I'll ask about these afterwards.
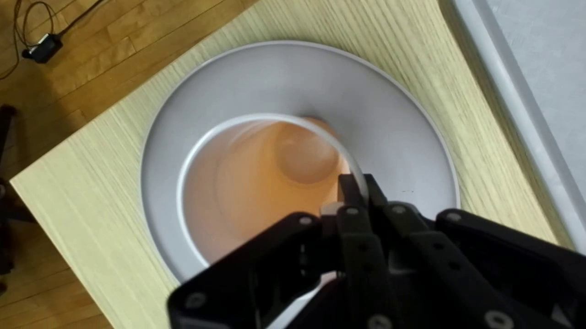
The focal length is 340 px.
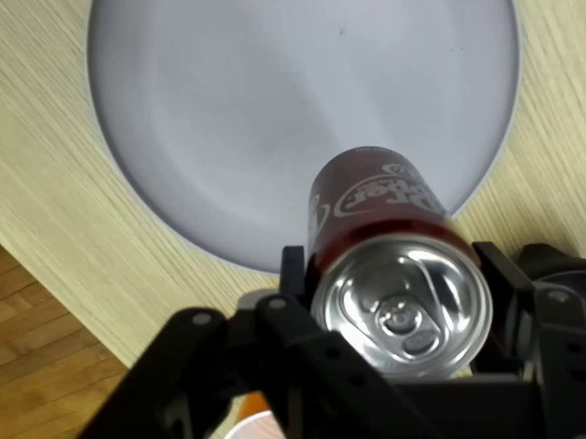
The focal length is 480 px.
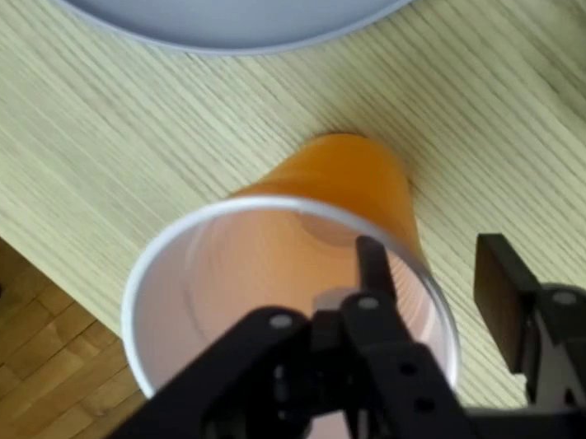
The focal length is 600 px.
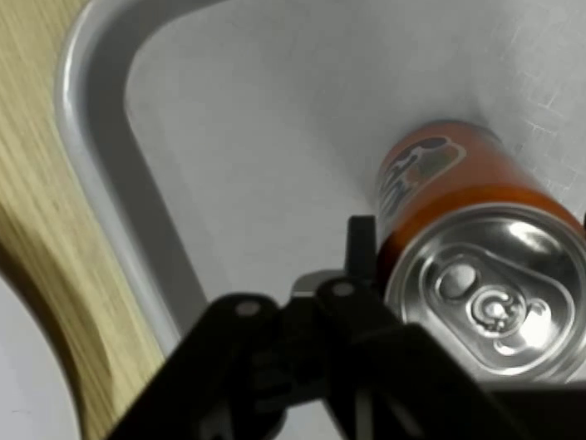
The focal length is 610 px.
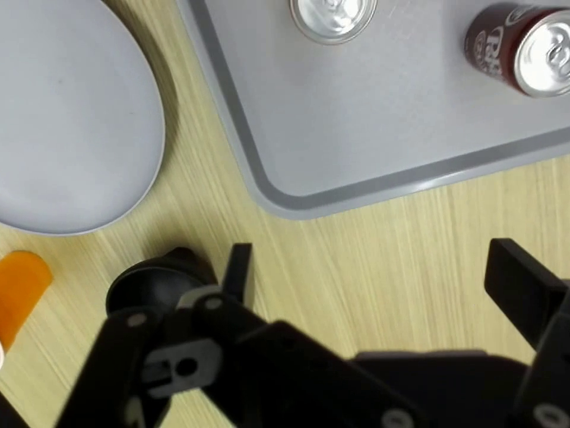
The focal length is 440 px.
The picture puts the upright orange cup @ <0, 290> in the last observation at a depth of 42.8 centimetres.
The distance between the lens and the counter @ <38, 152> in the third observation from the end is 29.5 centimetres.
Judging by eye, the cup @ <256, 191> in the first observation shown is 23.2 centimetres from the camera.
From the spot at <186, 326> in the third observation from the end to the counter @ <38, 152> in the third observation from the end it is 15.7 centimetres.
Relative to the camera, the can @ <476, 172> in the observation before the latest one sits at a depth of 15.9 centimetres.
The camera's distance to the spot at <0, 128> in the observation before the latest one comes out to 26.0 centimetres.
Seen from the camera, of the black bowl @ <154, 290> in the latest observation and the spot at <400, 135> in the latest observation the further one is the black bowl @ <154, 290> in the latest observation.
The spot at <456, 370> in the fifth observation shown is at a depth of 9.4 centimetres.
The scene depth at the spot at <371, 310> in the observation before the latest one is 11.6 centimetres.
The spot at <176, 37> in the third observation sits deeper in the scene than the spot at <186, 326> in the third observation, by 6.2 centimetres.
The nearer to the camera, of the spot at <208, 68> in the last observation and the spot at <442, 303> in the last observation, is the spot at <208, 68> in the last observation.
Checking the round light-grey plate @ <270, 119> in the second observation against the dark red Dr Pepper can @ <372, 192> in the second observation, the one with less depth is the dark red Dr Pepper can.
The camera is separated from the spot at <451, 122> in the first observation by 24.5 centimetres.
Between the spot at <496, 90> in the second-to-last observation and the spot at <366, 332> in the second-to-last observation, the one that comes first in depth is the spot at <366, 332> in the second-to-last observation.
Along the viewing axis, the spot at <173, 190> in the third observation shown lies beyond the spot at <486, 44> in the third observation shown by 5.6 centimetres.
